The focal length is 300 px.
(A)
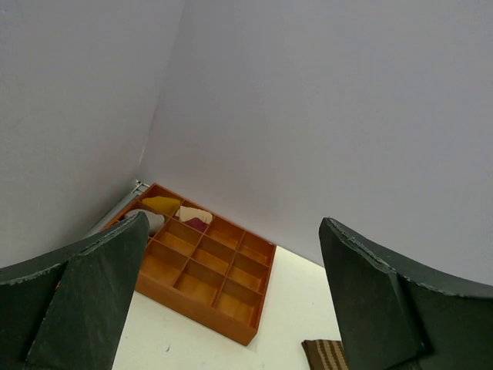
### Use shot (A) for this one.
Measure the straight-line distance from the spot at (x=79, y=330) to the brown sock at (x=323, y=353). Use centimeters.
Looks like 63.1 cm.

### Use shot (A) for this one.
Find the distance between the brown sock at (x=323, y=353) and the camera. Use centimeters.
The brown sock at (x=323, y=353) sits about 60.7 cm away.

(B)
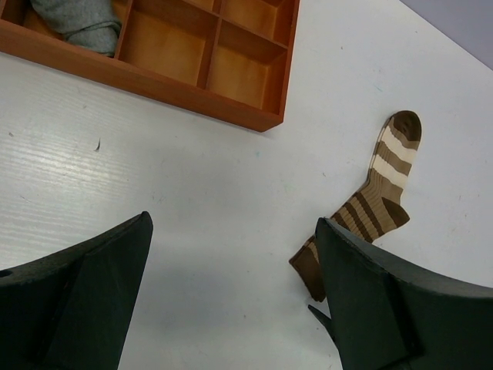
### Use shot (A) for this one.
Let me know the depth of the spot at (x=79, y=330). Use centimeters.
Depth: 9.0 cm.

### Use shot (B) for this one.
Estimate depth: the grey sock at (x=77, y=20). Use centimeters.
I'd say 25.0 cm.

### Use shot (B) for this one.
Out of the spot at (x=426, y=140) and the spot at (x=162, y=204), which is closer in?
Closer: the spot at (x=162, y=204)

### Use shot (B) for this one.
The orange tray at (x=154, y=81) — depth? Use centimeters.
It's about 27.9 cm away.

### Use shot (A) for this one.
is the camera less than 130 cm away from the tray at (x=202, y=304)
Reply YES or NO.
YES.

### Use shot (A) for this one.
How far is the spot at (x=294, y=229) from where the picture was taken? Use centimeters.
Approximately 80.6 cm.

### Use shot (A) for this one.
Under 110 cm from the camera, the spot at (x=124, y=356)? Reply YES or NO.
YES.

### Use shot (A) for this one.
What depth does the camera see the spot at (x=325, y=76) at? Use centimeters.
Close to 61.6 cm.

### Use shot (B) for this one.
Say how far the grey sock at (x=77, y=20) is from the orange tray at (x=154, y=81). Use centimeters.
The distance is about 7.6 cm.

